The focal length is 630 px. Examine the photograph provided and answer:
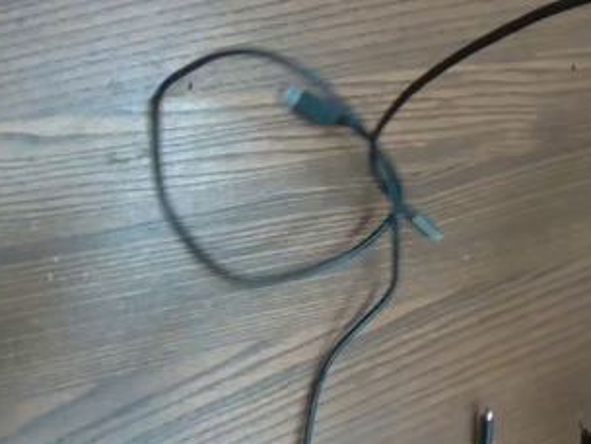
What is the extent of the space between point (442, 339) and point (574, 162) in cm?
18.0

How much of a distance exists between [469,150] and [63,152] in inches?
11.28

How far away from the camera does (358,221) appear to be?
0.446 metres

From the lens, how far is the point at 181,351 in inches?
15.99

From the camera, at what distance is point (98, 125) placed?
390 mm

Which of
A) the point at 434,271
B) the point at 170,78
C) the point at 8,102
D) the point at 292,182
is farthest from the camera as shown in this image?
the point at 434,271

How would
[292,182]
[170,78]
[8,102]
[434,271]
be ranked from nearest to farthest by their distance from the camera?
[8,102]
[170,78]
[292,182]
[434,271]

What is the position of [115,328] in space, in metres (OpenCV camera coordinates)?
(-0.112, 0.066, 0.393)

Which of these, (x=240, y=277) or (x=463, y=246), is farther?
(x=463, y=246)

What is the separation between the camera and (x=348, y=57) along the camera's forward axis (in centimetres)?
44.3

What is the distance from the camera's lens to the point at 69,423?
0.384 metres

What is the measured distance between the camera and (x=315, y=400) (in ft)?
1.422

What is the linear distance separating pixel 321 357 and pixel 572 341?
0.705 ft

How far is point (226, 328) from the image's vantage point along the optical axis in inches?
16.36

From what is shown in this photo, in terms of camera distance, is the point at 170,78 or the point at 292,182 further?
the point at 292,182

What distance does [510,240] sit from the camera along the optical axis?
0.486 metres

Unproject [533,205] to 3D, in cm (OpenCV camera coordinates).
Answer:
(18.5, -1.3, 49.3)

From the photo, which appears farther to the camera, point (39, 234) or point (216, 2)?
point (216, 2)

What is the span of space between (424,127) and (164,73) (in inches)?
7.45

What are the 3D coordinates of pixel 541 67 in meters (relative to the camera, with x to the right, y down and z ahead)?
(0.192, -0.121, 0.494)

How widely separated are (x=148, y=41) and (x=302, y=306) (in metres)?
0.200

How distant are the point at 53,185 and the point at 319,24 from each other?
0.206 m

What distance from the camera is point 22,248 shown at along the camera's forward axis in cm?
37.6
